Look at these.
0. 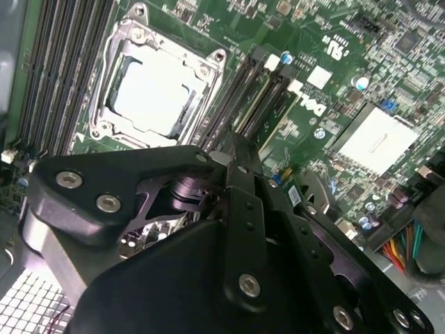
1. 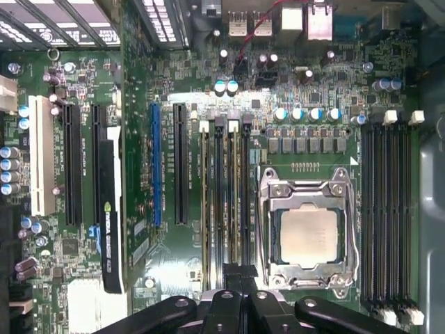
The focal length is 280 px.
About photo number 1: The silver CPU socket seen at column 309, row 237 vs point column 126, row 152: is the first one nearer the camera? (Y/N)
N.
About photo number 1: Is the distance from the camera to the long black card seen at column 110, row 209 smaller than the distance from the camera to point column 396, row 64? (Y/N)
Y.
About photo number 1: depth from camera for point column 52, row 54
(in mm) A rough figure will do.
207mm.
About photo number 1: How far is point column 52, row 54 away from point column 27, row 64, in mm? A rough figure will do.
21mm.
